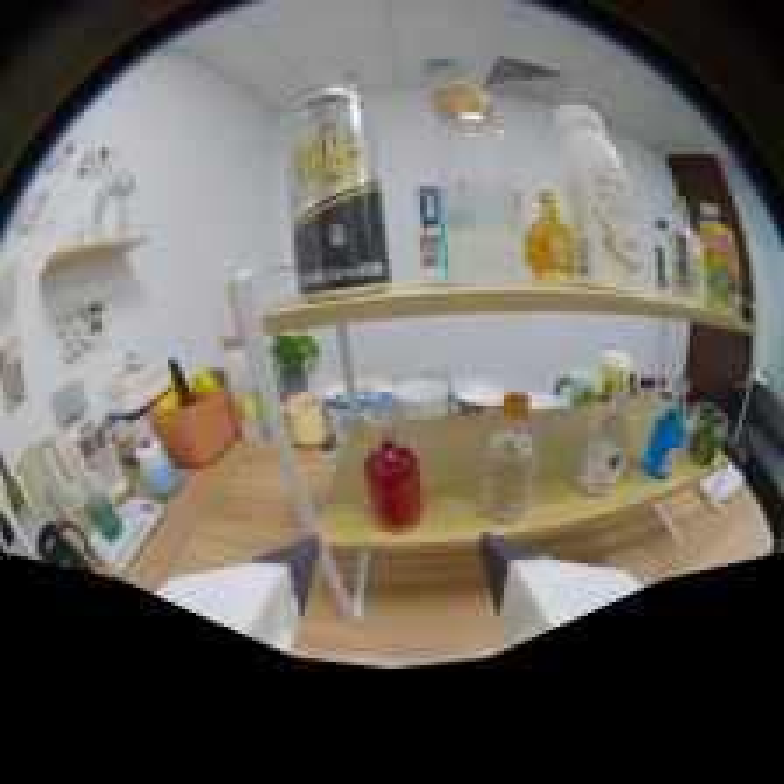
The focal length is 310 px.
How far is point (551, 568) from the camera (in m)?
0.080
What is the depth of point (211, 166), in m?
0.917
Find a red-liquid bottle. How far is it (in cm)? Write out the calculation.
Position in the image: (390, 467)
Edges: (365, 469), (417, 465)
Span in the image = sqrt((417 - 365)^2 + (469 - 465)^2) = 52 px
True span: about 3.5 cm
Depth = focal length * true span / span in the image = 310 * 3.5 / 52 = 20.9 cm
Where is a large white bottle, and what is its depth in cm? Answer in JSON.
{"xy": [607, 250], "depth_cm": 13.5}
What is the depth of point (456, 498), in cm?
24.3
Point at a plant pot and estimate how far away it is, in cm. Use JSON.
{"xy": [295, 379], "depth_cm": 137.2}
